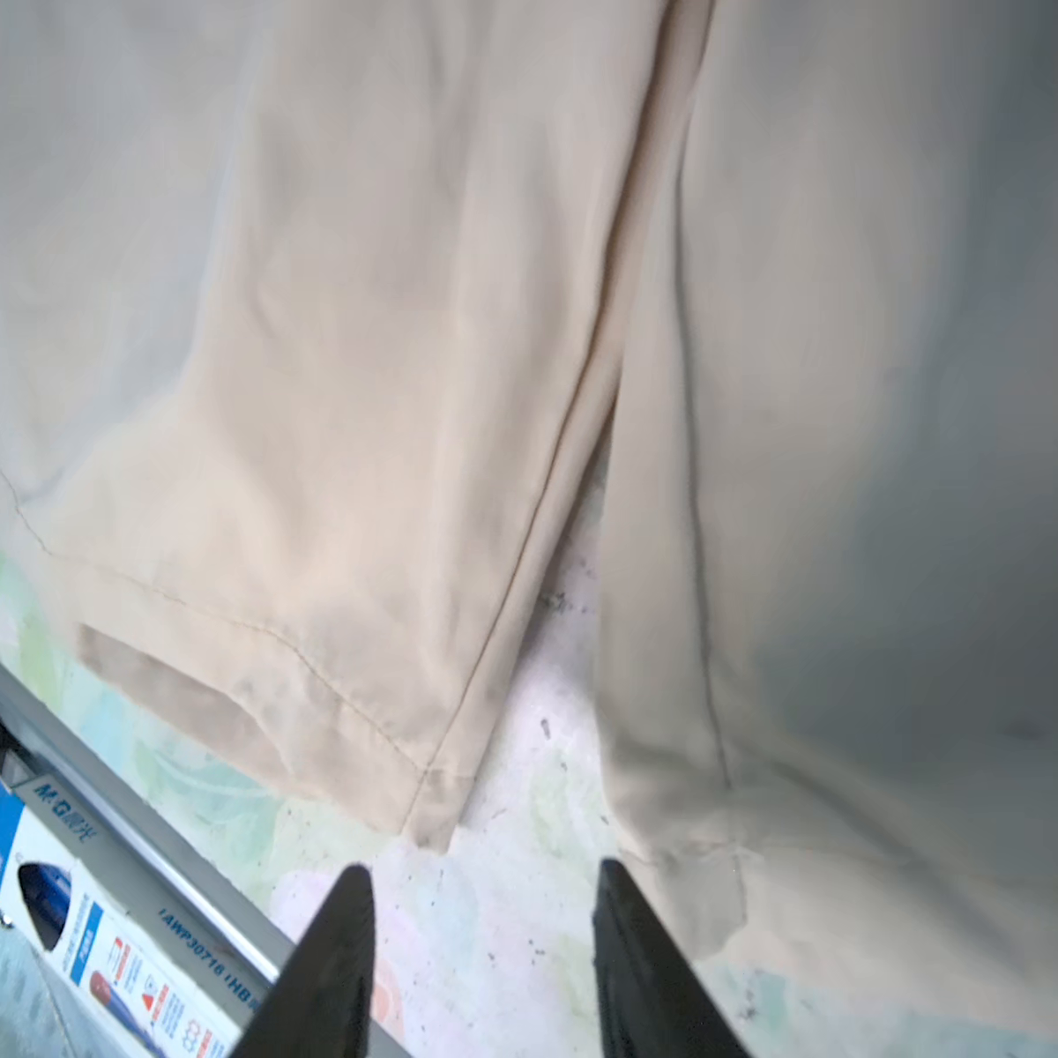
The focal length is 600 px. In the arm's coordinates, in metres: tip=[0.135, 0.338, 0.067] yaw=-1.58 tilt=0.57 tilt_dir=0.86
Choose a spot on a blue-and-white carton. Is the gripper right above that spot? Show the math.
Blue-and-white carton: pixel (91, 915)
Spot straight below the gripper: (567, 744)
Gap right in the picture ~ -0.162 m
Gap up in the picture ~ -0.080 m
Picture right, in the arm's axes = (cos(yaw), sin(yaw)) = (cos(-1.58), sin(-1.58)) = (-0.009, -1.000)
Picture up, in the arm's axes = (-sin(yaw), cos(yaw)) = (1.000, -0.009)
Move = gap right * picture right + gap up * picture up = -0.162 * (-0.009, -1.000) + (-0.080) * (1.000, -0.009) = (-0.079, 0.163) m
Goal = tip + move = (0.135, 0.338) + (-0.079, 0.163) = (0.056, 0.501) m
Length of the move = sqrt((-0.079)**2 + 0.163**2) = 0.181 m
Lined up (within 0.02 m)? 0.181 >= 0.02, so no
